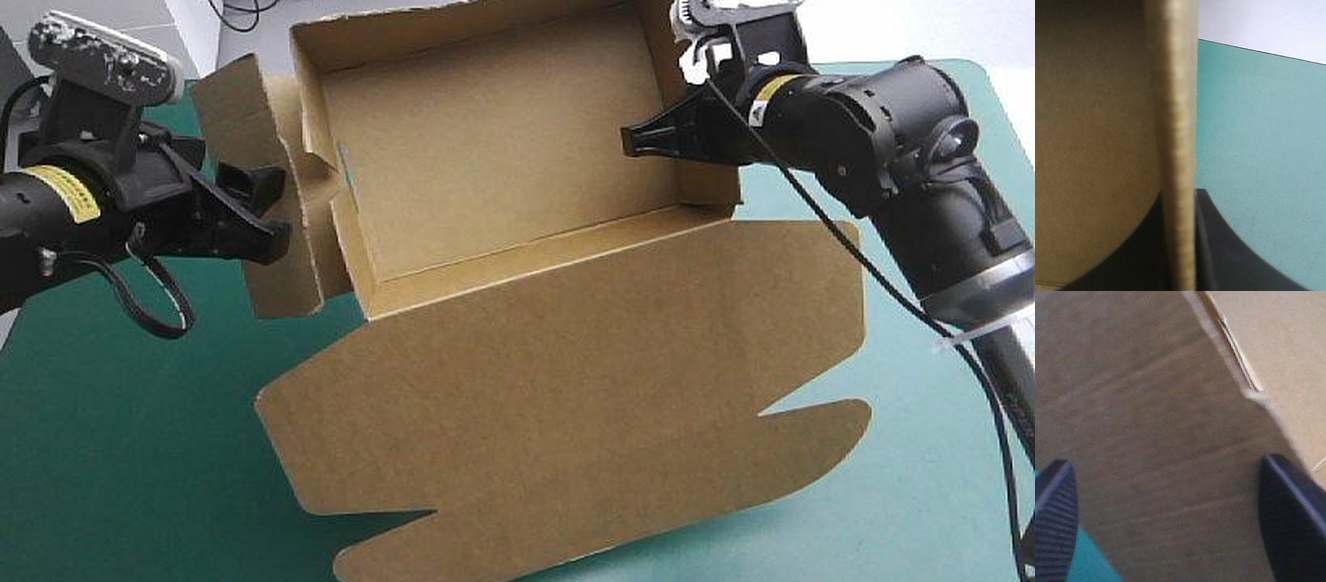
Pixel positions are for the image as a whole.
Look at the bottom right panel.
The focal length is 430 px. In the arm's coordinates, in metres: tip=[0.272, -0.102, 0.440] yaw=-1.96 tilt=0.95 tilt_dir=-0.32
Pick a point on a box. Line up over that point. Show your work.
Box: pixel (1151, 389)
Spot straight below the gripper: (1177, 509)
Gap right in the image ≈ -0.003 m
Gap up in the image ≈ 0.025 m
Image right, in the arm's axes = (cos(yaw), sin(yaw)) = (cos(-1.96), sin(-1.96)) = (-0.379, -0.925)
Image up, in the arm's axes = (-sin(yaw), cos(yaw)) = (0.925, -0.379)
Move = gap right * image right + gap up * image up = -0.003 * (-0.379, -0.925) + 0.025 * (0.925, -0.379) = (0.024, -0.007) m
New position = tip + move = (0.272, -0.102) + (0.024, -0.007) = (0.296, -0.109) m
Length of the move = sqrt(0.024^2 + (-0.007)^2) = 0.025 m
Lined up before moving (within 0.02 m)? 0.025 >= 0.02, so no
